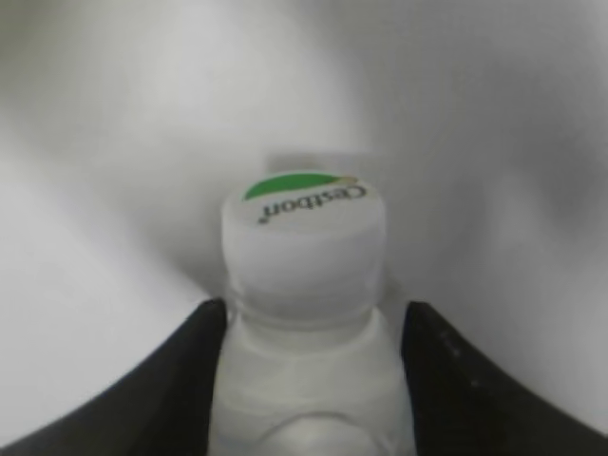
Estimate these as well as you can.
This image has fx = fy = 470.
<question>point column 490, row 113 vs point column 92, row 396, which is further away</question>
<answer>Point column 92, row 396, it's more distant.</answer>
<question>Looking at this photo, is point column 263, row 154 farther from the camera than the white cap at column 304, row 238?</question>
<answer>Yes</answer>
<question>In three-dimensional space, how far apart are point column 250, row 163 and the white cap at column 304, row 238?</question>
<answer>I'd say 3.7 cm.</answer>
<question>Is point column 537, row 35 at less than 6 cm from the camera?</question>
<answer>No</answer>
<question>Depth reading at point column 571, row 190?</question>
<answer>Maybe 11.9 cm.</answer>
<question>Is point column 227, row 101 less than 5 cm away from where the picture was taken?</question>
<answer>No</answer>
